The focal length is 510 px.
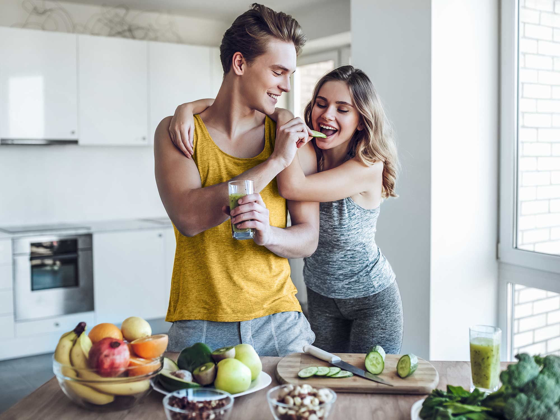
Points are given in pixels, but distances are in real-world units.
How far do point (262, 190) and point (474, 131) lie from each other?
1786mm

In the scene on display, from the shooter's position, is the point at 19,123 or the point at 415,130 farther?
the point at 19,123

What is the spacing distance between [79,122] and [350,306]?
3267mm

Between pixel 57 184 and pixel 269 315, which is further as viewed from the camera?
pixel 57 184

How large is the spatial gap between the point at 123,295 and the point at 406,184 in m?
2.66

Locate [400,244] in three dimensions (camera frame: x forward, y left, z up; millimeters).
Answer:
(3010, -713, -205)

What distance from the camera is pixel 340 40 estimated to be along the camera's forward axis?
475cm

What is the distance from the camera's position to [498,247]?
3000 mm

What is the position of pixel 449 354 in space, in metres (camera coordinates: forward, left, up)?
(2.94, -0.98, -0.84)

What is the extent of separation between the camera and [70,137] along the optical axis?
4.33 metres

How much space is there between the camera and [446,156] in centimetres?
285

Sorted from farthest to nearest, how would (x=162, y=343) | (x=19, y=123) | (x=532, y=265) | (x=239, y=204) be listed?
(x=19, y=123)
(x=532, y=265)
(x=239, y=204)
(x=162, y=343)

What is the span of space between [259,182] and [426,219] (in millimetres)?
1651

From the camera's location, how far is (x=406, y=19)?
9.50 feet

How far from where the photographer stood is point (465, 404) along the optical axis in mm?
970

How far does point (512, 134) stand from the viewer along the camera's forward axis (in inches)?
113

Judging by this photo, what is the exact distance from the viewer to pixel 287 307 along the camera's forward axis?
4.92ft

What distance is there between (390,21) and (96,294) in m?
3.09

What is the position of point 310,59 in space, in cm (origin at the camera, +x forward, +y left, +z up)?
(533, -32, 158)

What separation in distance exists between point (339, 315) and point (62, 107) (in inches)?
128

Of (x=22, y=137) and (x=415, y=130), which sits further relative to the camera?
(x=22, y=137)

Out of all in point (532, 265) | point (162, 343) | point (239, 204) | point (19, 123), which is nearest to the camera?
point (162, 343)

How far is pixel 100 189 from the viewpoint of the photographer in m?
4.87
